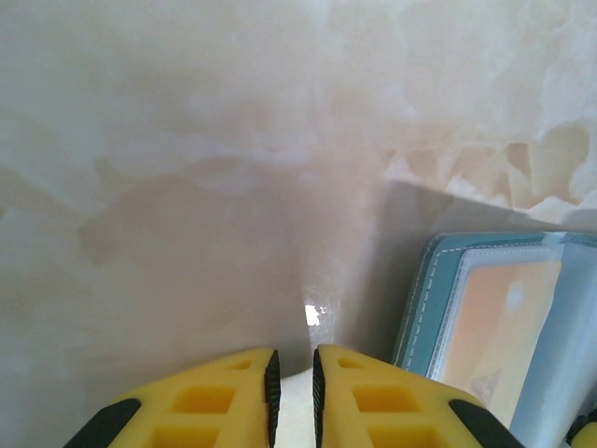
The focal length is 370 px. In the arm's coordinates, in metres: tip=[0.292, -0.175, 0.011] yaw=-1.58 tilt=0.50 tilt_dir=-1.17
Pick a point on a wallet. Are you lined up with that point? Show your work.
Wallet: pixel (498, 326)
Going straight down, the gripper lands at: (294, 360)
Error right in the picture ≈ 0.059 m
Error up in the picture ≈ 0.003 m
Picture right, in the arm's axes = (cos(yaw), sin(yaw)) = (cos(-1.58), sin(-1.58)) = (-0.009, -1.000)
Picture up, in the arm's axes = (-sin(yaw), cos(yaw)) = (1.000, -0.009)
Move = error right × picture right + error up × picture up = 0.059 × (-0.009, -1.000) + 0.003 × (1.000, -0.009) = (0.002, -0.059) m
Goal = tip + move = (0.292, -0.175) + (0.002, -0.059) = (0.294, -0.234) m
Distance to move = √(0.002² + (-0.059)²) = 0.059 m
Lined up (within 0.02 m)? 0.059 ≥ 0.02, so no
